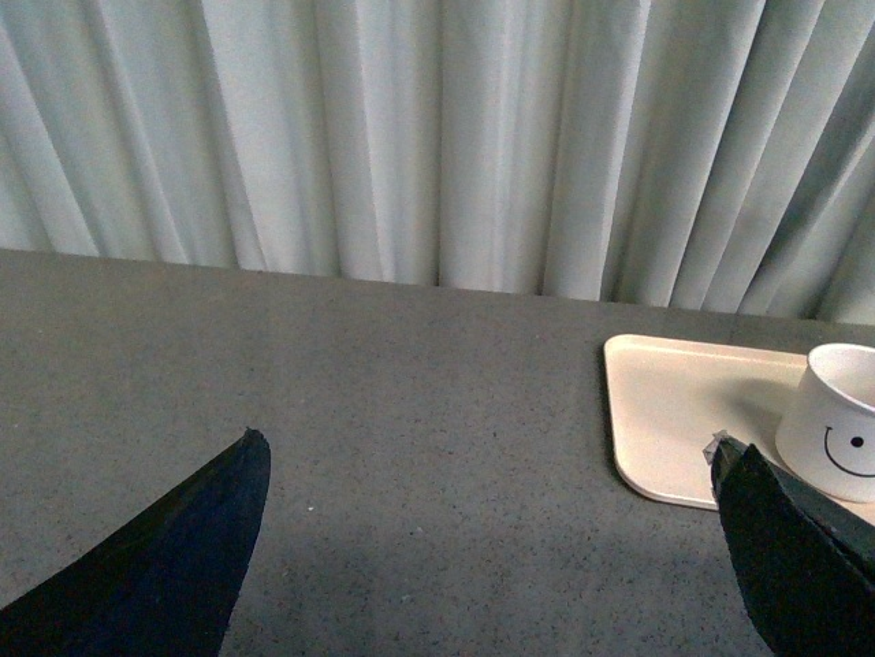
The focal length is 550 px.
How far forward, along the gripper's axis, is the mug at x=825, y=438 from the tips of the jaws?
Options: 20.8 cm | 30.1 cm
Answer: 20.8 cm
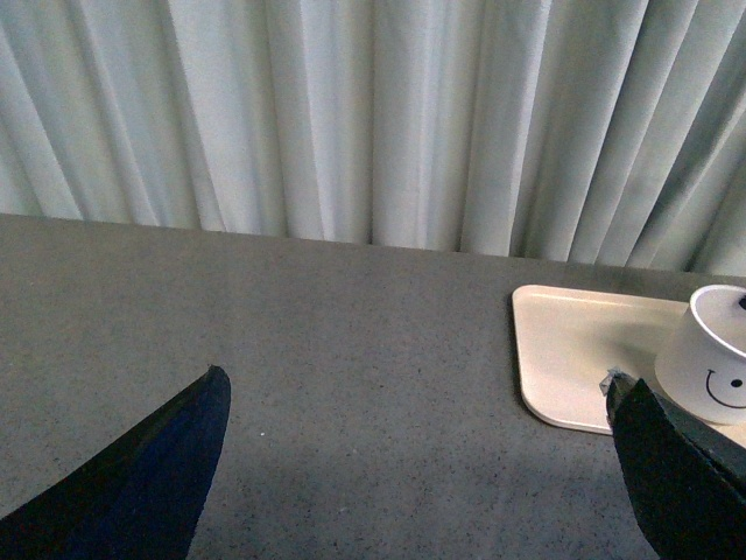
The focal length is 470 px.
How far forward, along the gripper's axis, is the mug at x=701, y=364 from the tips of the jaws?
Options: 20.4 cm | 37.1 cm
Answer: 20.4 cm
